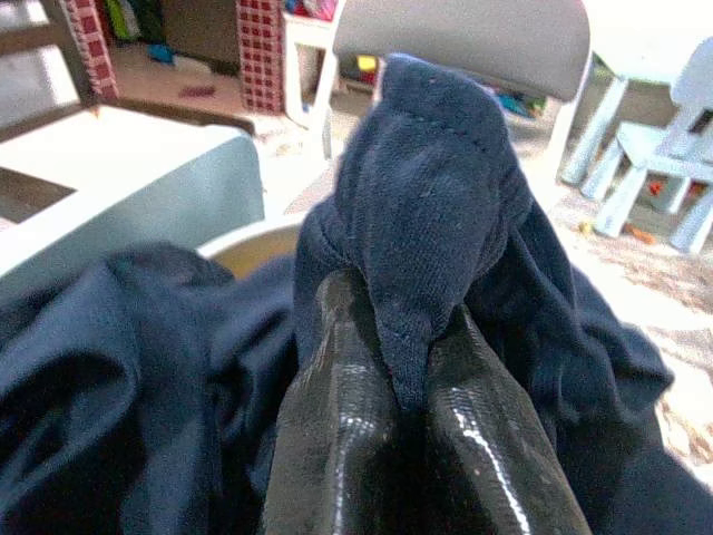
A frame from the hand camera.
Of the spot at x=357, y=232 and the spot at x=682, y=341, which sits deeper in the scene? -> The spot at x=682, y=341
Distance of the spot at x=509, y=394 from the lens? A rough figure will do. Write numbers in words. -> Six centimetres
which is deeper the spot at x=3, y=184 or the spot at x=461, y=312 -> The spot at x=3, y=184
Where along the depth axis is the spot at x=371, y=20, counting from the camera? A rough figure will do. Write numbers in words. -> Seventy-seven centimetres
